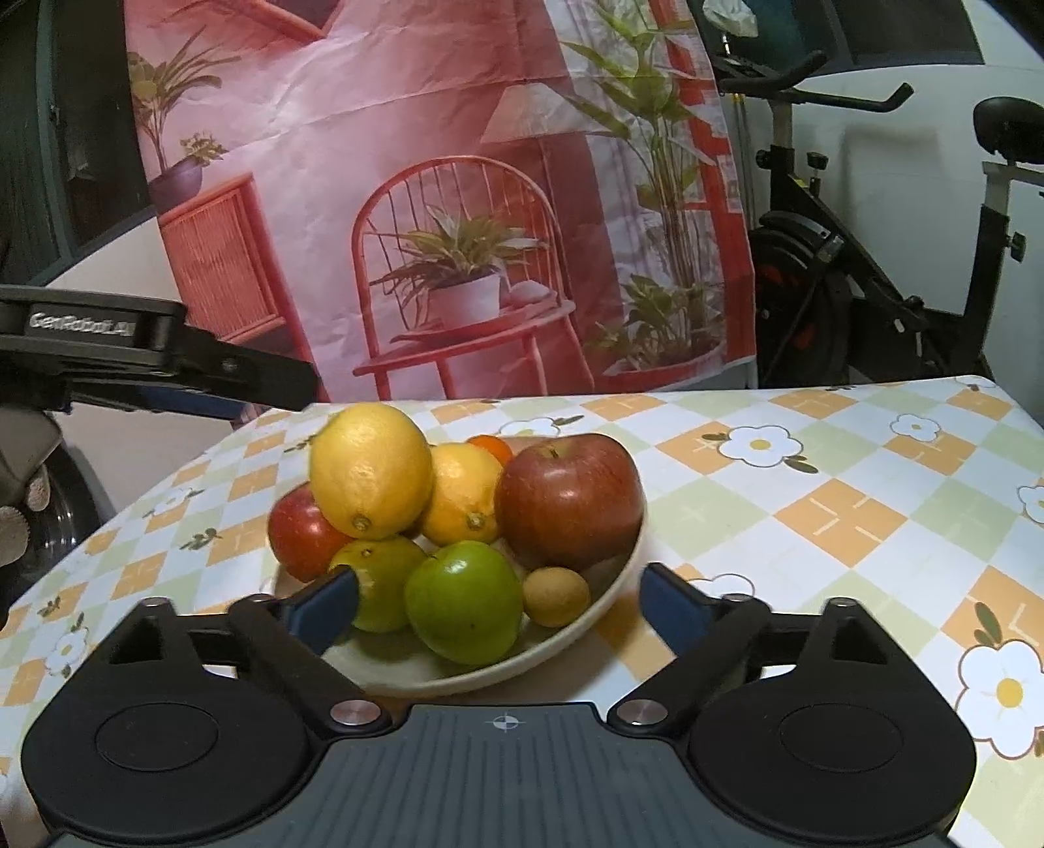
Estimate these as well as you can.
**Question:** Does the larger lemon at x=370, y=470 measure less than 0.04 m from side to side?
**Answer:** no

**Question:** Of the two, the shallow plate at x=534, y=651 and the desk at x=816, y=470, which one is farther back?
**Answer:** the desk

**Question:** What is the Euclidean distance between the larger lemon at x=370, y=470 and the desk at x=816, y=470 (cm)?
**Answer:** roughly 24.1 cm

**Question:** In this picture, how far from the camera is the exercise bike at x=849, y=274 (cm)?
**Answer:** roughly 86.1 cm

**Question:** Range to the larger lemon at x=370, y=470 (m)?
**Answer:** roughly 0.187 m

